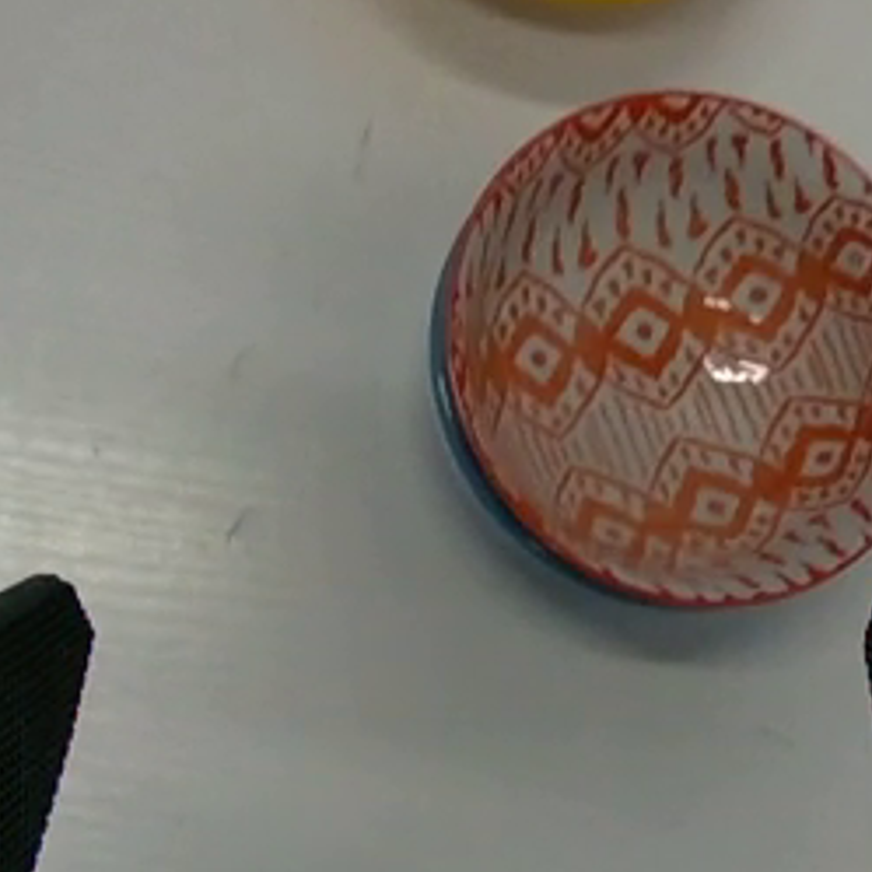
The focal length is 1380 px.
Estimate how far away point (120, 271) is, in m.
0.334
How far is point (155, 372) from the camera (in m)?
0.332
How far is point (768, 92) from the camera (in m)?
0.386
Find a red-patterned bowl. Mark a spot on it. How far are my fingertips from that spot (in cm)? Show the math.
Where the fingertips would meet: pixel (468, 610), depth ≈ 14.9 cm
Red-patterned bowl: pixel (695, 365), depth ≈ 34.8 cm
Forward = object depth − fingertip depth = 34.8 − 14.9 = 19.9 cm
Right of the fingertips ≈ 4.9 cm
Down from the fingertips ≈ -3.8 cm
Straight-line distance = √(forward² + right² + down²) = √(19.9² + 4.9² + (-3.8)²) = 20.8 cm
